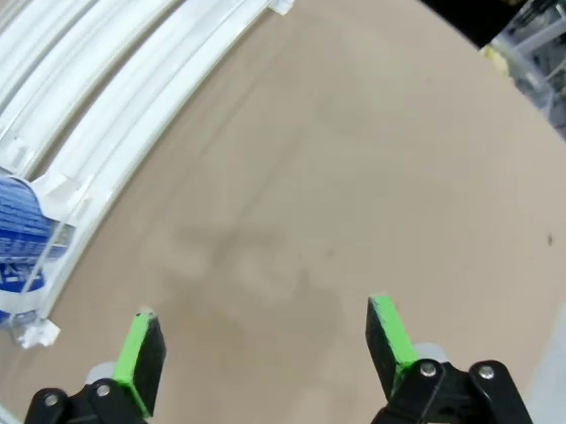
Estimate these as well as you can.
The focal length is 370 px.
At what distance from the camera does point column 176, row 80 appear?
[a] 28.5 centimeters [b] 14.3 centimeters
a
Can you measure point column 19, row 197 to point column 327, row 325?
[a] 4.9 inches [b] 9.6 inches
b
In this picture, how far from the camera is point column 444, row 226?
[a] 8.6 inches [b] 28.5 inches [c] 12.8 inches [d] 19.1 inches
c
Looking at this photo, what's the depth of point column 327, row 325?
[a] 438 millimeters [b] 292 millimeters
b
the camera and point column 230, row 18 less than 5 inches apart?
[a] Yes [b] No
b
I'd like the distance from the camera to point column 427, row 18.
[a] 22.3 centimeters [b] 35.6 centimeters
b
